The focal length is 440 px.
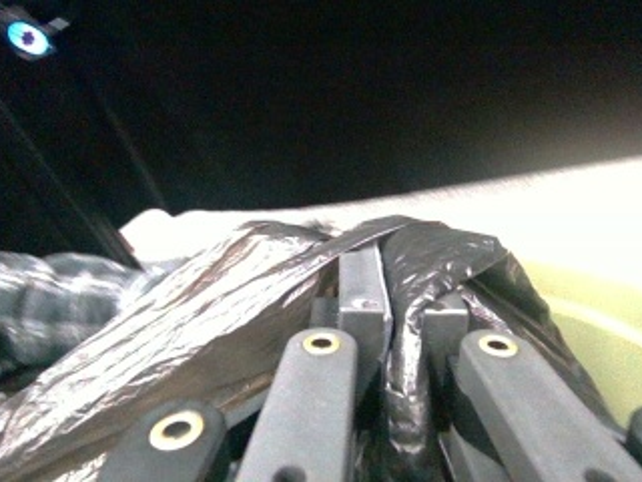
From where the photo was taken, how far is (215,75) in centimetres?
108.5

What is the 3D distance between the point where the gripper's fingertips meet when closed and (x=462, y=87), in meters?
1.065

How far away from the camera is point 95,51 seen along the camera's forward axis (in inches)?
42.12

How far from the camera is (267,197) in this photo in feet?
4.349

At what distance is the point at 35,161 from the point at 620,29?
1.397m

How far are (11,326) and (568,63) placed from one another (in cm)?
115.3

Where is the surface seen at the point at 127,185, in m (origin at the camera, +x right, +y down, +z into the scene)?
(-0.576, -0.165, 1.325)

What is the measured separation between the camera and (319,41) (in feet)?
3.294

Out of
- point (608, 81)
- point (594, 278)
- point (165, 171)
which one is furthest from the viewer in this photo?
point (165, 171)

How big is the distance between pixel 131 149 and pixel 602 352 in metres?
1.298

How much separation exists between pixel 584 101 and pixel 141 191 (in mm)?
1255

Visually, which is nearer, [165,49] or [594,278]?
[594,278]

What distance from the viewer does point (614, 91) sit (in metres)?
1.026

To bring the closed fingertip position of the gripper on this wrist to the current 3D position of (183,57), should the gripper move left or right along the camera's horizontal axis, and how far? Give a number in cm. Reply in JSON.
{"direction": "left", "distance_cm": 34.4}

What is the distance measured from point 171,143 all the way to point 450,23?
0.787 meters

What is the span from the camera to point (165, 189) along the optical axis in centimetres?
135.1

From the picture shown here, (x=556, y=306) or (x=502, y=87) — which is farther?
(x=502, y=87)

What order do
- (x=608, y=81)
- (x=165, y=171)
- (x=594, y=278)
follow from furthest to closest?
(x=165, y=171) → (x=608, y=81) → (x=594, y=278)

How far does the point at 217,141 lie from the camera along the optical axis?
3.981 feet

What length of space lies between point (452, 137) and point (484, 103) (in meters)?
0.116

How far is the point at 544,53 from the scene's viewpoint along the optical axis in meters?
0.981

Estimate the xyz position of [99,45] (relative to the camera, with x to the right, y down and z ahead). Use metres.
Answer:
(-0.528, -0.467, 1.059)

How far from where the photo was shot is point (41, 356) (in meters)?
0.421

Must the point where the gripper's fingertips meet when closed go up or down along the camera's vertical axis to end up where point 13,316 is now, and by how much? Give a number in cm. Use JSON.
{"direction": "down", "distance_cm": 6.4}

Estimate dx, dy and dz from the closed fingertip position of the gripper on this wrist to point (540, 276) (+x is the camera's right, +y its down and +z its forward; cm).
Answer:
(8.9, 1.0, 8.7)

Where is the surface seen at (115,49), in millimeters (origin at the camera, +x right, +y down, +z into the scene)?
(-493, -460, 1064)

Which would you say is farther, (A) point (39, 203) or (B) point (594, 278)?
(A) point (39, 203)
